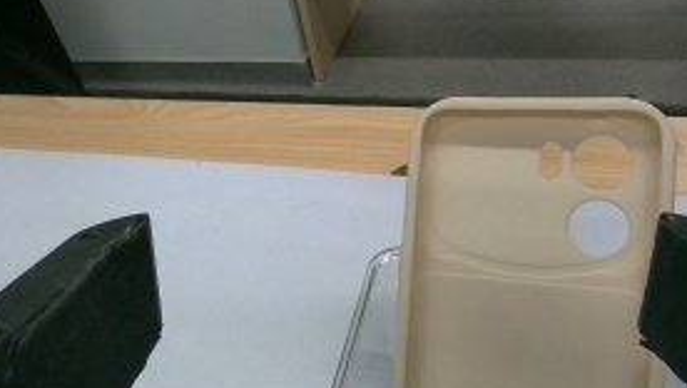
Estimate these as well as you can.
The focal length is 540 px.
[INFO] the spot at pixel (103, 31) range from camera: 162 centimetres
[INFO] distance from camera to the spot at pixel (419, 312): 18 centimetres
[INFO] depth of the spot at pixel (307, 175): 34 centimetres
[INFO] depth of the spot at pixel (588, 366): 16 centimetres
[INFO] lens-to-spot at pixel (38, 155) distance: 40 centimetres
